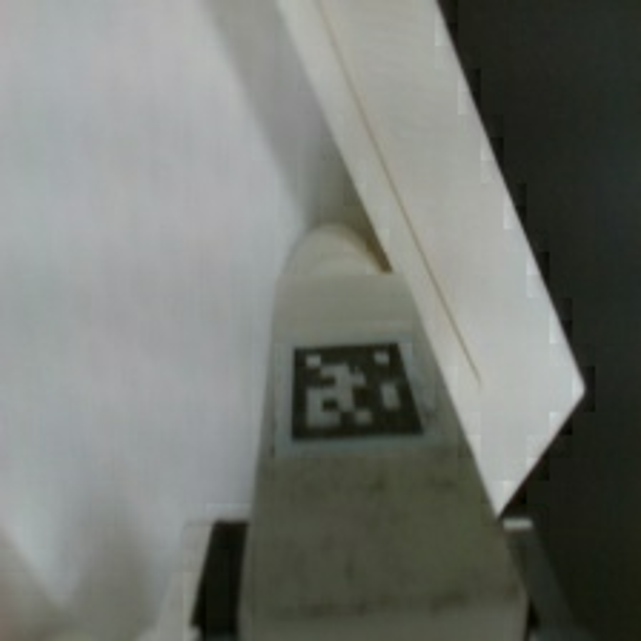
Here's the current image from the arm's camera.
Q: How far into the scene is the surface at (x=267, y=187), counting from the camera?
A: approx. 130 mm
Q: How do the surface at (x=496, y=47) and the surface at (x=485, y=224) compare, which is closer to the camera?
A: the surface at (x=485, y=224)
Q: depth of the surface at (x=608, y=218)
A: approx. 140 mm
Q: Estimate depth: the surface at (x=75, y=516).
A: approx. 143 mm
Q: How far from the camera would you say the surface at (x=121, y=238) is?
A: approx. 130 mm
